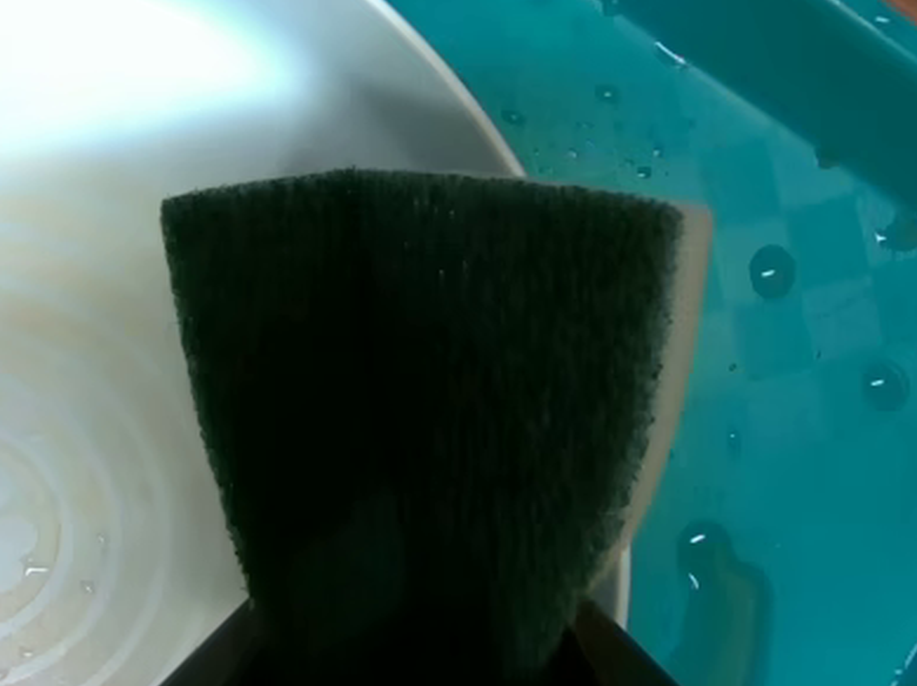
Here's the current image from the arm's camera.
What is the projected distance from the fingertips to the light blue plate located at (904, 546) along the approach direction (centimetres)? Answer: 3.0 centimetres
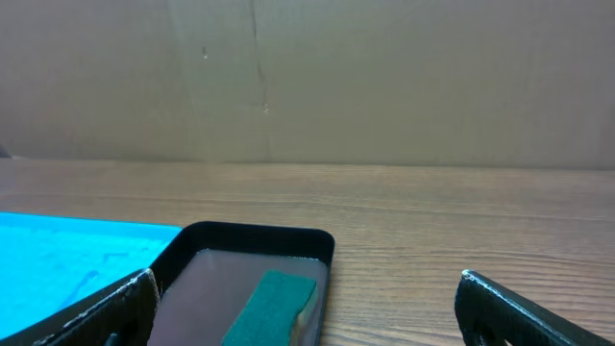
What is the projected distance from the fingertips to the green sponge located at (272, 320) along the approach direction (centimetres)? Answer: 11.7 centimetres
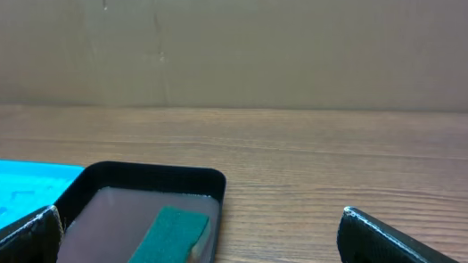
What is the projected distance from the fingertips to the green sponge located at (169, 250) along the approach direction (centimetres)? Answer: 12.1 centimetres
